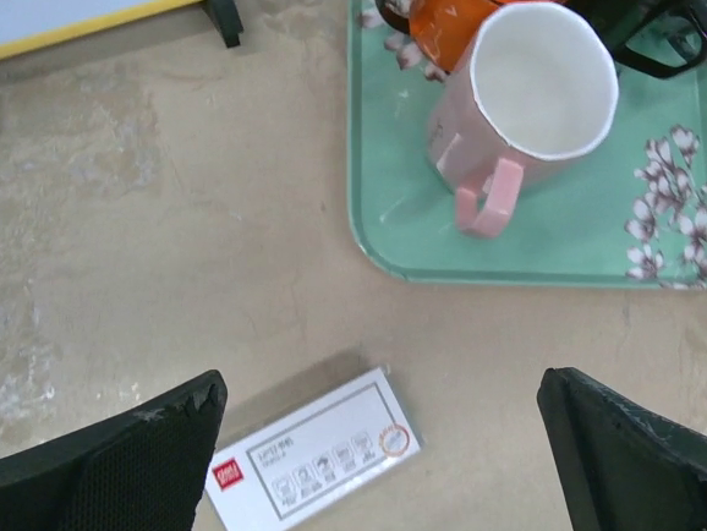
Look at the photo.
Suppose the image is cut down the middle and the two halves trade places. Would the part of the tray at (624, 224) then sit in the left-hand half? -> Yes
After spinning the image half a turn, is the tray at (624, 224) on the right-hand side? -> No
